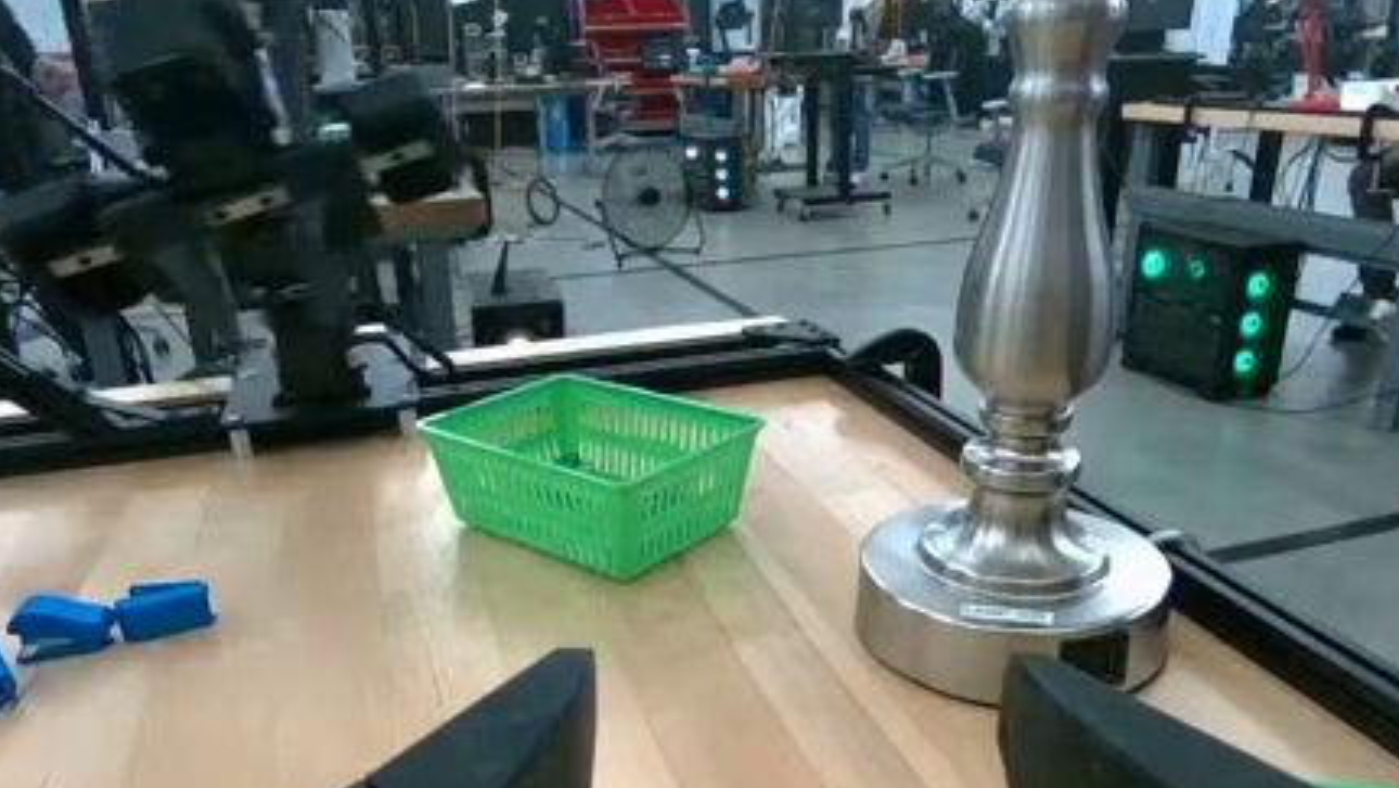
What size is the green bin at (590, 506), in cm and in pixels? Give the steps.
Physical span ≈ 16.0 cm
Edge pixels: (428, 437), (735, 508)
Span in the image = sqrt((735 - 428)^2 + (508 - 437)^2) = 315 px
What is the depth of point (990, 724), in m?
0.388
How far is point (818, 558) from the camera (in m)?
0.517
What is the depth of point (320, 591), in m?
0.505
